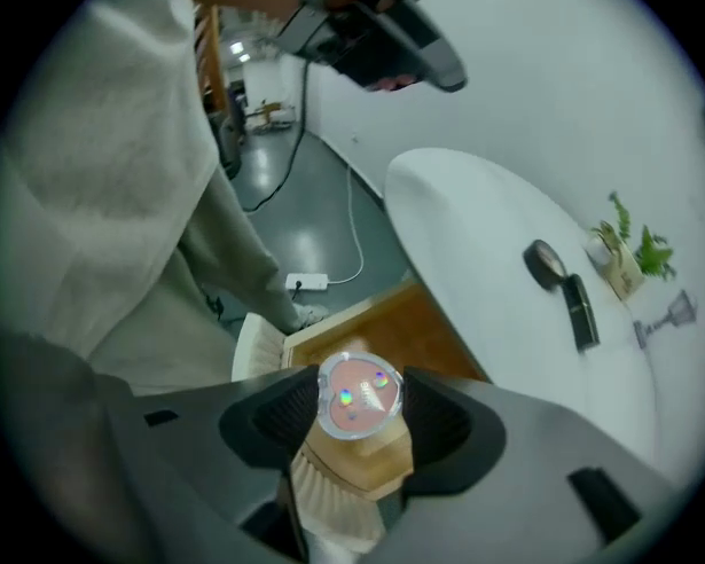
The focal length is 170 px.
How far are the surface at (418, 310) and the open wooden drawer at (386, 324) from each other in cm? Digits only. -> 7
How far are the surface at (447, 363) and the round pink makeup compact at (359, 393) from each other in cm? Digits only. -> 28
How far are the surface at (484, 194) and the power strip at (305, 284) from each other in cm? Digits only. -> 94
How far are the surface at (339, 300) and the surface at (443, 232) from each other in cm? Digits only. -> 87
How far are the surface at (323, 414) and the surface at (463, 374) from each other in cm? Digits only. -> 32
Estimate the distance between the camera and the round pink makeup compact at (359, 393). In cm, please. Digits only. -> 10
